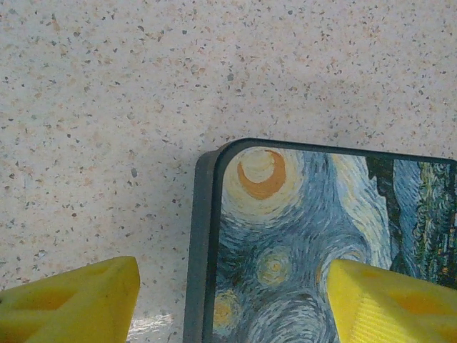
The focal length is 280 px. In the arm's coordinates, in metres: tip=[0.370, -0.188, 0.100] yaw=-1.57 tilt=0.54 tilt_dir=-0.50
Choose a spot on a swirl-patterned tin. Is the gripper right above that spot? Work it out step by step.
Swirl-patterned tin: pixel (307, 214)
Where the gripper would land: (223, 261)
Error right in the image ≈ 0.035 m
Error up in the image ≈ 0.016 m
Image right, in the arm's axes = (cos(yaw), sin(yaw)) = (cos(-1.57), sin(-1.57)) = (0.001, -1.000)
Image up, in the arm's axes = (-sin(yaw), cos(yaw)) = (1.000, 0.001)
Move = error right × image right + error up × image up = 0.035 × (0.001, -1.000) + 0.016 × (1.000, 0.001) = (0.016, -0.035) m
Target = tip + move = (0.370, -0.188) + (0.016, -0.035) = (0.386, -0.223) m
Distance to move = √(0.016² + (-0.035)²) = 0.038 m
Lined up (within 0.02 m)? 0.038 ≥ 0.02, so no
